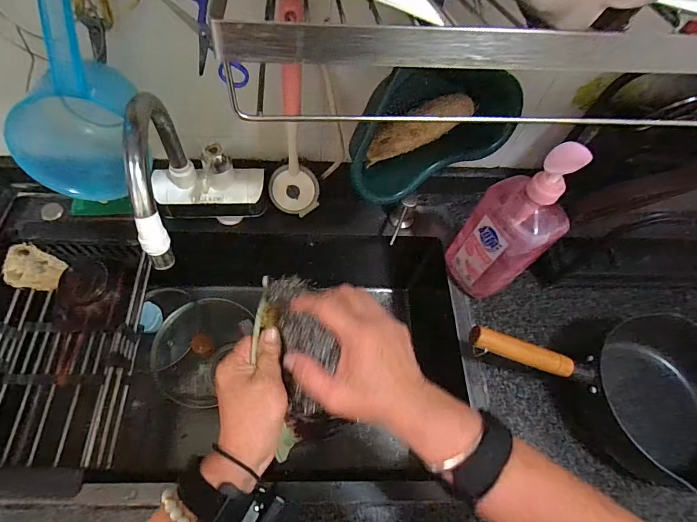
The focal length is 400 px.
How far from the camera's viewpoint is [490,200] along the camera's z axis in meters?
0.503

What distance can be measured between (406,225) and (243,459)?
470 millimetres

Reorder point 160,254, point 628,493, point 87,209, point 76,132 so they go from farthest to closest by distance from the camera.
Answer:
1. point 87,209
2. point 628,493
3. point 76,132
4. point 160,254

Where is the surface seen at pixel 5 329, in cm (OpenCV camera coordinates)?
(-52.3, 10.5, 57.0)

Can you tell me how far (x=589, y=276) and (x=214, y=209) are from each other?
1.867 feet

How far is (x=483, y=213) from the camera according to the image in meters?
0.519

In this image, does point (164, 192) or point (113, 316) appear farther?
point (113, 316)

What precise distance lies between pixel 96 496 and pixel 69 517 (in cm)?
3.4

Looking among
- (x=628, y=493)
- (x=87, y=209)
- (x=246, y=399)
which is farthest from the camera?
(x=87, y=209)

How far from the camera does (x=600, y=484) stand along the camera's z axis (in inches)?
20.34

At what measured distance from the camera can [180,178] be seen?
1.822 feet

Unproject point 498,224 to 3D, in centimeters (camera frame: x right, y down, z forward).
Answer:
(18.0, -4.4, 49.7)

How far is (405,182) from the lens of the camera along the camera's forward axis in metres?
0.531

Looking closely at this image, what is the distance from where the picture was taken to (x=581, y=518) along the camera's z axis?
278 mm

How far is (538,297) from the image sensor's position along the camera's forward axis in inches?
24.82

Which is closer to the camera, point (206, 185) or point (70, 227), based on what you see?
point (206, 185)

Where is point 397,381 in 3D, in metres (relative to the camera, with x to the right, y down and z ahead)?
(0.036, 0.090, 0.302)

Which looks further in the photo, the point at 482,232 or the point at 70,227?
the point at 70,227

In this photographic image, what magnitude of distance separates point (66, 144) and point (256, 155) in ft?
0.857

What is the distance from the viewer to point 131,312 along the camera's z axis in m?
0.616

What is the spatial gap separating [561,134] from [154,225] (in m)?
0.564

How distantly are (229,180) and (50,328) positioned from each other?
0.387m

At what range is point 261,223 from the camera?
72.4cm
